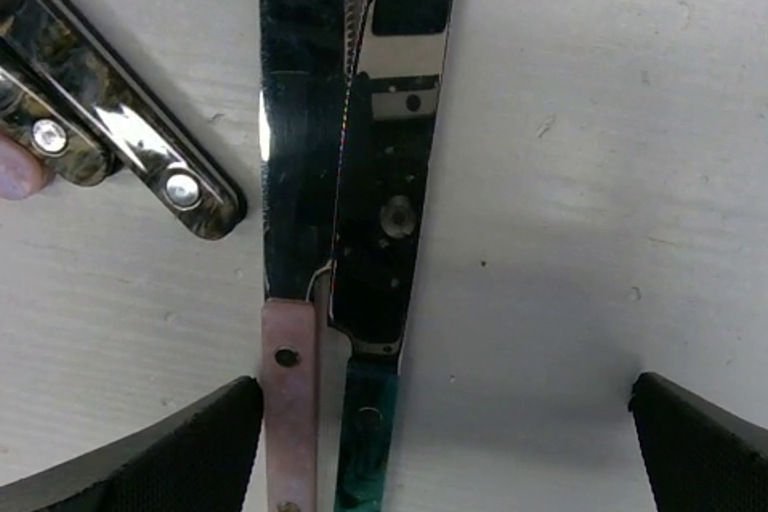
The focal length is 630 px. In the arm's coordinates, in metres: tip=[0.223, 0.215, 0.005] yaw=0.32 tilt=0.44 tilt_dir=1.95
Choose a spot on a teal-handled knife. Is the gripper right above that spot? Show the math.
Teal-handled knife: at (384, 212)
Spot straight below the gripper: (449, 378)
Error right in the picture ≈ -0.012 m
Error up in the picture ≈ 0.043 m
Picture right, in the arm's axes = (cos(yaw), sin(yaw)) = (cos(0.32), sin(0.32)) = (0.949, 0.315)
Picture up, in the arm's axes = (-sin(yaw), cos(yaw)) = (-0.315, 0.949)
Move = error right * picture right + error up * picture up = -0.012 * (0.949, 0.315) + 0.043 * (-0.315, 0.949) = (-0.025, 0.037) m
Target = tip + move = (0.223, 0.215) + (-0.025, 0.037) = (0.198, 0.252) m
Length of the move = sqrt((-0.025)^2 + 0.037^2) = 0.045 m
Lined up (within 0.02 m)? 0.045 >= 0.02, so no
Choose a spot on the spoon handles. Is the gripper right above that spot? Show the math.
Spoon handles: at (106, 116)
Spot straight below the gripper: (449, 378)
Error right in the picture ≈ -0.063 m
Error up in the picture ≈ 0.062 m
Picture right, in the arm's axes = (cos(yaw), sin(yaw)) = (cos(0.32), sin(0.32)) = (0.949, 0.315)
Picture up, in the arm's axes = (-sin(yaw), cos(yaw)) = (-0.315, 0.949)
Move = error right * picture right + error up * picture up = -0.063 * (0.949, 0.315) + 0.062 * (-0.315, 0.949) = (-0.079, 0.039) m
Target = tip + move = (0.223, 0.215) + (-0.079, 0.039) = (0.144, 0.254) m
Length of the move = sqrt((-0.079)^2 + 0.039^2) = 0.088 m
Lined up (within 0.02 m)? 0.088 >= 0.02, so no
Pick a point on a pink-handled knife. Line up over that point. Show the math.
Pink-handled knife: at (295, 389)
Spot straight below the gripper: (449, 378)
Error right in the picture ≈ -0.034 m
Error up in the picture ≈ 0.001 m
Picture right, in the arm's axes = (cos(yaw), sin(yaw)) = (cos(0.32), sin(0.32)) = (0.949, 0.315)
Picture up, in the arm's axes = (-sin(yaw), cos(yaw)) = (-0.315, 0.949)
Move = error right * picture right + error up * picture up = -0.034 * (0.949, 0.315) + 0.001 * (-0.315, 0.949) = (-0.033, -0.010) m
Target = tip + move = (0.223, 0.215) + (-0.033, -0.010) = (0.190, 0.205) m
Length of the move = sqrt((-0.033)^2 + (-0.010)^2) = 0.034 m
Lined up to begin with (within 0.02 m)? 0.034 >= 0.02, so no
